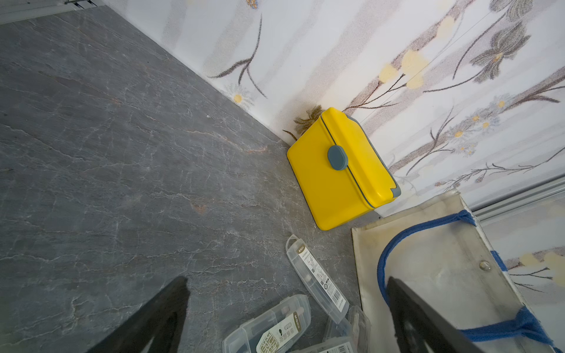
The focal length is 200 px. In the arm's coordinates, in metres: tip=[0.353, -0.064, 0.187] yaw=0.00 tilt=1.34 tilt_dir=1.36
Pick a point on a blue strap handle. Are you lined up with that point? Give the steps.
Blue strap handle: at (513, 327)
Where the gripper would land if lowered vertically: (167, 335)
Error right in the image ≈ 0.307 m
Error up in the image ≈ 0.011 m
Image right, in the arm's axes = (cos(yaw), sin(yaw)) = (cos(0.00), sin(0.00)) = (1.000, 0.000)
Image up, in the arm's axes = (-sin(yaw), cos(yaw)) = (0.000, 1.000)
Move = error right * image right + error up * image up = 0.307 * (1.000, 0.000) + 0.011 * (0.000, 1.000) = (0.307, 0.011) m
New position = tip + move = (0.353, -0.064) + (0.307, 0.011) = (0.660, -0.053) m
Distance to move = sqrt(0.307^2 + 0.011^2) = 0.307 m
Lined up (within 0.02 m)? 0.307 >= 0.02, so no
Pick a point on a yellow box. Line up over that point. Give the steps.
Yellow box: at (346, 180)
Where the gripper would land if lowered vertically: (167, 335)
Error right in the image ≈ 0.194 m
Error up in the image ≈ 0.224 m
Image right, in the arm's axes = (cos(yaw), sin(yaw)) = (cos(0.00), sin(0.00)) = (1.000, 0.000)
Image up, in the arm's axes = (-sin(yaw), cos(yaw)) = (0.000, 1.000)
Move = error right * image right + error up * image up = 0.194 * (1.000, 0.000) + 0.224 * (0.000, 1.000) = (0.194, 0.224) m
New position = tip + move = (0.353, -0.064) + (0.194, 0.224) = (0.547, 0.160) m
Distance to move = sqrt(0.194^2 + 0.224^2) = 0.296 m
Lined up before the move (within 0.02 m)? 0.296 >= 0.02, so no
